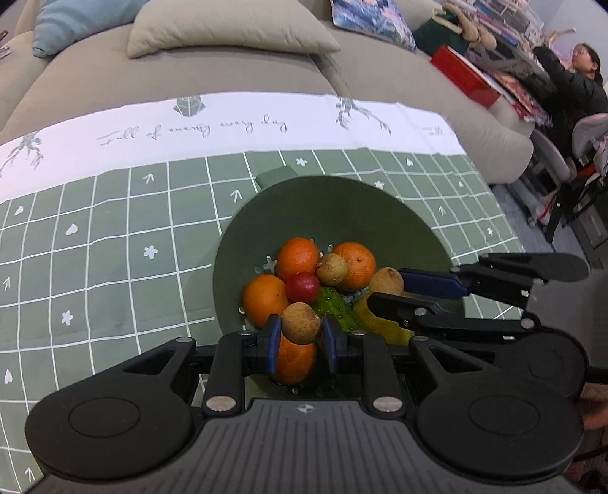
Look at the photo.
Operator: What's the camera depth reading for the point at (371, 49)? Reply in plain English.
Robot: Approximately 65.5 centimeters.
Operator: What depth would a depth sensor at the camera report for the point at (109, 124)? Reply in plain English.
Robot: 30.4 centimeters or so.
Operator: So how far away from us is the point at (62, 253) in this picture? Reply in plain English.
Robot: Around 20.9 centimeters.
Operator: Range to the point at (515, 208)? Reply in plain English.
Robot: It's roughly 124.7 centimeters from the lens.
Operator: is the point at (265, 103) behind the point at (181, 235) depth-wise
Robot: Yes.
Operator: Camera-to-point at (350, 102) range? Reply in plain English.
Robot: 46.7 centimeters or so.
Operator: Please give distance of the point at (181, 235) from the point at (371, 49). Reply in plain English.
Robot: Best guess: 76.8 centimeters.
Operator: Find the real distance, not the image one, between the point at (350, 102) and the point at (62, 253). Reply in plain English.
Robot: 50.3 centimeters
